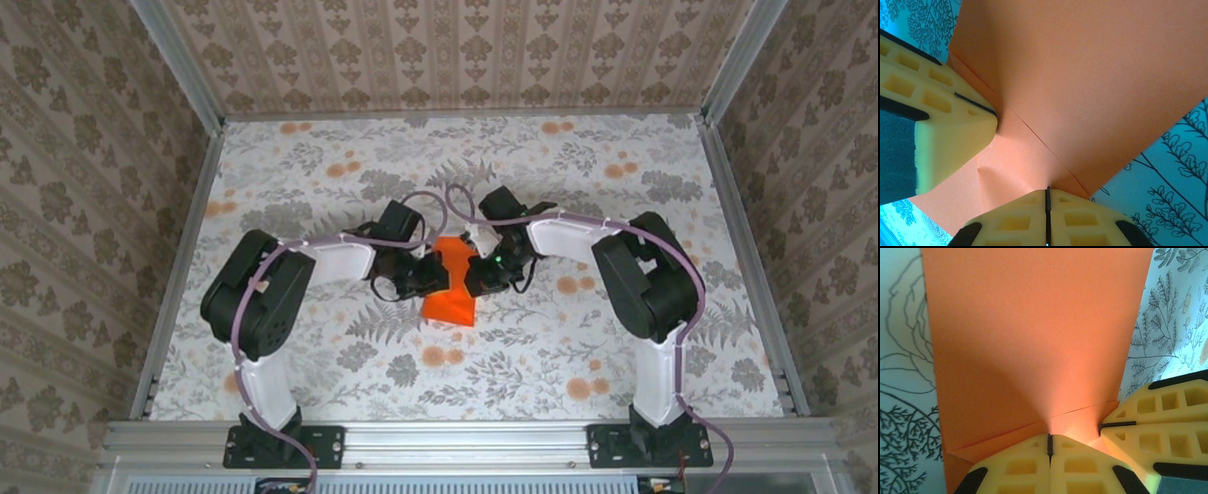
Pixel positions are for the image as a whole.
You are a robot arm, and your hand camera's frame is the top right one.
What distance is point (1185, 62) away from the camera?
0.055 meters

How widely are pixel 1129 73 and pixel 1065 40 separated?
2.5 cm

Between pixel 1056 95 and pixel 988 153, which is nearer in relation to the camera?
pixel 1056 95

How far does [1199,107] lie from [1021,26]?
66 mm

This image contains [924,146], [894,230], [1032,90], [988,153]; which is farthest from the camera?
[894,230]

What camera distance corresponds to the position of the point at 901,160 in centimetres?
6.3

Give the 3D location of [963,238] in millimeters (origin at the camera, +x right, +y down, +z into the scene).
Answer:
(-23, 32, 55)

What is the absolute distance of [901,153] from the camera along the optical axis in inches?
2.41

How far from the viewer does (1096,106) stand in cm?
7.1

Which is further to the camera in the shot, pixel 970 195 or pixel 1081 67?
pixel 970 195

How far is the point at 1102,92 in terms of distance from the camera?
69 millimetres

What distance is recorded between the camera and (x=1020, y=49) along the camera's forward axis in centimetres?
8.0

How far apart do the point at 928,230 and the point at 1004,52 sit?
19.0 cm

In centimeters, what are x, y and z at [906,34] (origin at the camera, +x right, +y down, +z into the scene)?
(-8.3, -5.3, 11.8)

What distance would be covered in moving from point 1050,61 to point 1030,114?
2.4 centimetres

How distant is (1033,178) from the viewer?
96 millimetres

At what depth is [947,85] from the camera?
0.091 m

